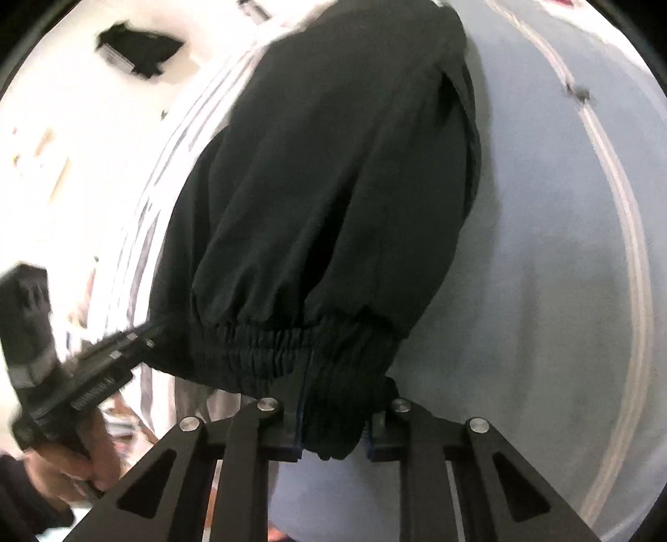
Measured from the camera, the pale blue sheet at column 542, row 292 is 0.10 meters away.
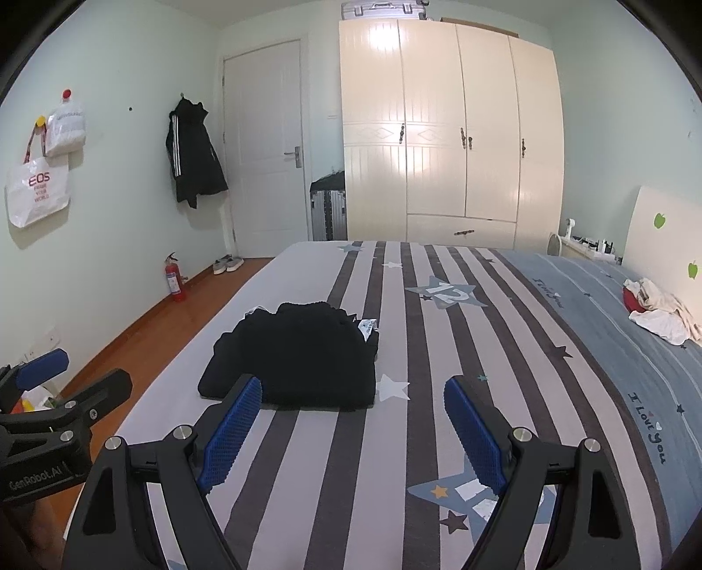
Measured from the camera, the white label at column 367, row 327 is 0.51 meters away.
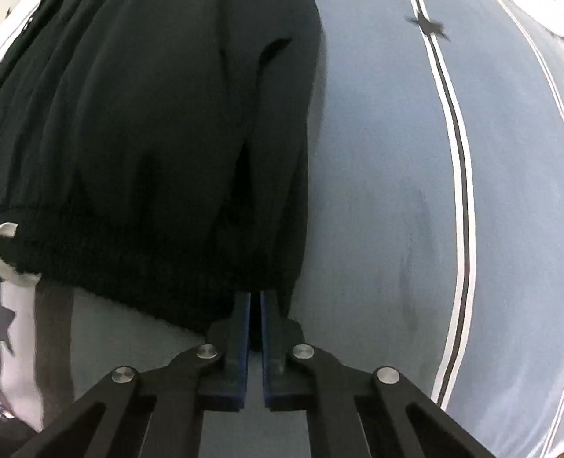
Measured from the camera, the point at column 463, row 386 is 0.11 meters away.
